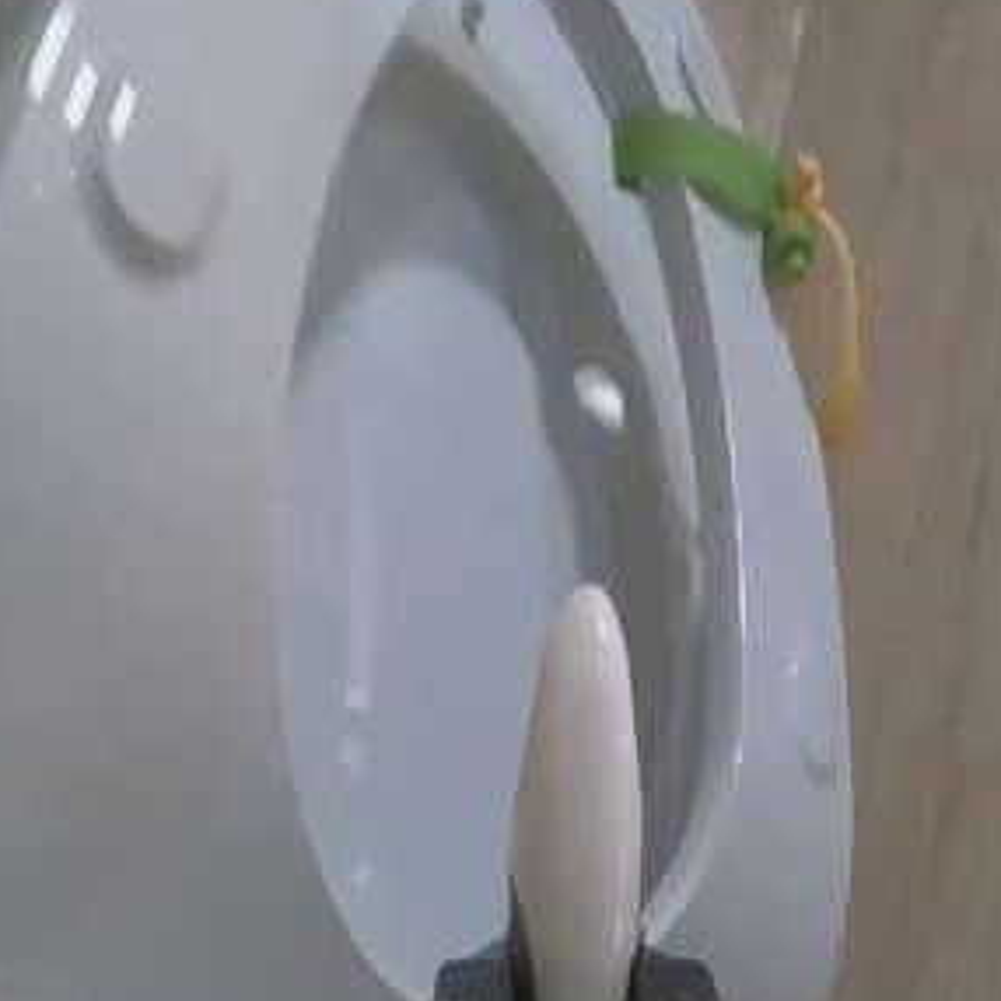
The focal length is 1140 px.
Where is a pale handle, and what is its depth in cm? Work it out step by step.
Pixel: (579, 834)
Edge pixels: (512, 854), (642, 854)
Size in the image = 642 - 512 = 130 px
Actual size ≈ 2.2 cm
Depth = focal length * actual size / size in the image = 1140 * 2.2 / 130 = 19.3 cm
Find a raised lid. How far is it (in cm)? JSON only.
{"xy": [68, 628], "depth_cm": 27.6}
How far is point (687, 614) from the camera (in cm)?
47.0
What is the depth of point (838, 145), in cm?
106.8
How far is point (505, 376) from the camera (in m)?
0.506
